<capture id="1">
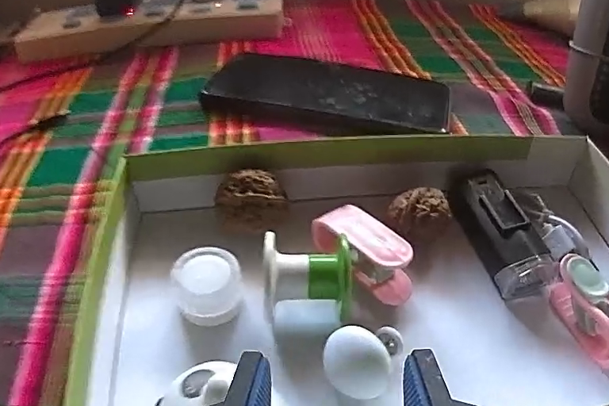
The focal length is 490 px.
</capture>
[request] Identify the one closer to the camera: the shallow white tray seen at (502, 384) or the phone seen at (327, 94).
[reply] the shallow white tray
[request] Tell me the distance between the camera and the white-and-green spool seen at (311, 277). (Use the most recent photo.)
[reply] 17.6 cm
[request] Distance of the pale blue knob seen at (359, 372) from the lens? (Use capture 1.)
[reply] 15.6 cm
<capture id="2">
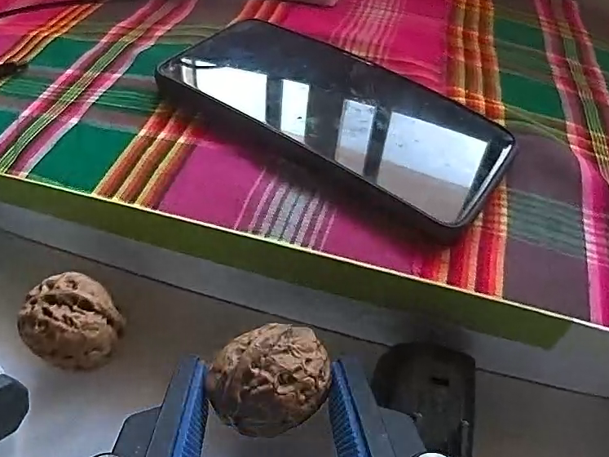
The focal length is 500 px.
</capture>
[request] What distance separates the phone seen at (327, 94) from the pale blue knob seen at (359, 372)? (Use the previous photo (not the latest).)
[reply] 19.9 cm
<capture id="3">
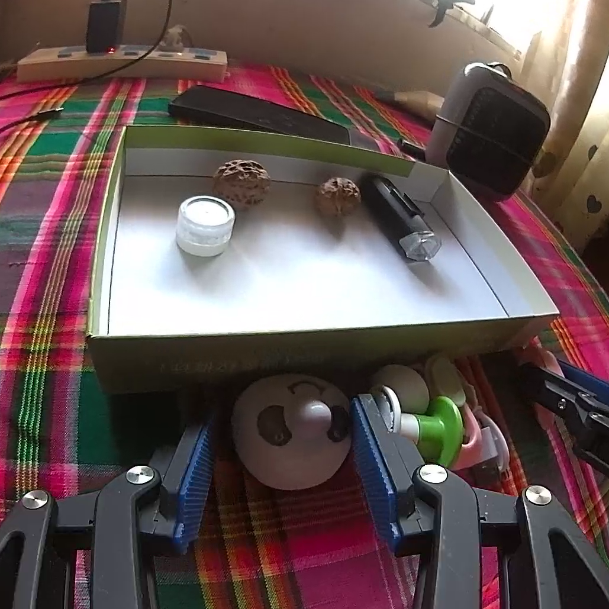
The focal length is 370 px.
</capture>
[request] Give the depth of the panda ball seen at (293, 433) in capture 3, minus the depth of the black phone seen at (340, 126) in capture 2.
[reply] -9.0 cm
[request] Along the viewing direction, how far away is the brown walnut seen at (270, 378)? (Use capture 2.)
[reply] 10.7 cm
